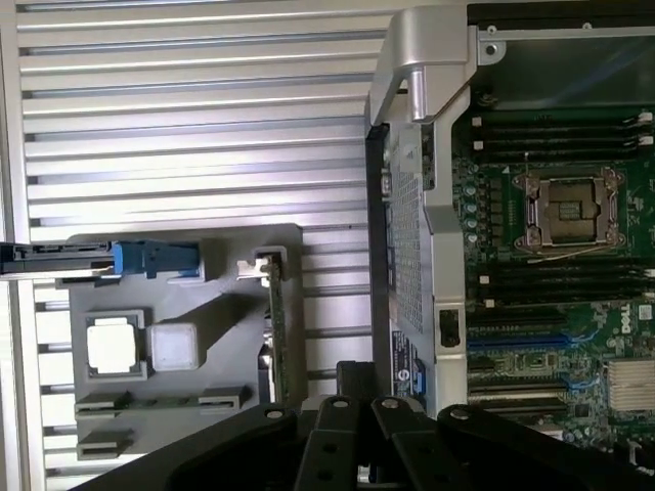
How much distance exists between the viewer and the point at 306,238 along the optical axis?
380mm

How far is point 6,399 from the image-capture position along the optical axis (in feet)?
1.248

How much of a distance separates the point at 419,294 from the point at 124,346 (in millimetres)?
270

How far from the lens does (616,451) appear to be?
36.2 centimetres

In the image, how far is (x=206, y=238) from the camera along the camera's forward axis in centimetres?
35.1

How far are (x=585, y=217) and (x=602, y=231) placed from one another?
19 mm

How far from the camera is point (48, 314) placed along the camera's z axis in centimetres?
37.8

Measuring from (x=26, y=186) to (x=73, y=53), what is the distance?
0.133m

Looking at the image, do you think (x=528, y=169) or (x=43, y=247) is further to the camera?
(x=528, y=169)

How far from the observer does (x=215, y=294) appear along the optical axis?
37.3 cm

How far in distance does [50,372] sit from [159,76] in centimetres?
29.9

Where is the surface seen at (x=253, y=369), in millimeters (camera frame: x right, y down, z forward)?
(-70, 111, 375)

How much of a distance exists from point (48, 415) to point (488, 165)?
1.544 feet

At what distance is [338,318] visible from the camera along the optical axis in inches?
15.02

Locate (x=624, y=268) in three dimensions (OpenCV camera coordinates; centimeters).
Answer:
(26.6, 1.7, 35.8)

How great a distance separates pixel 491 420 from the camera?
0.105 metres

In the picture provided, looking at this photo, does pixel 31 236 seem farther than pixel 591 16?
Yes

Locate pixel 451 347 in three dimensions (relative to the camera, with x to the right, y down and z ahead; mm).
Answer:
(64, 51, 210)

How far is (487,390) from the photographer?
36.0 cm

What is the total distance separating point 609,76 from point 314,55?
0.784 feet

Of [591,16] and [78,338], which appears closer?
[591,16]
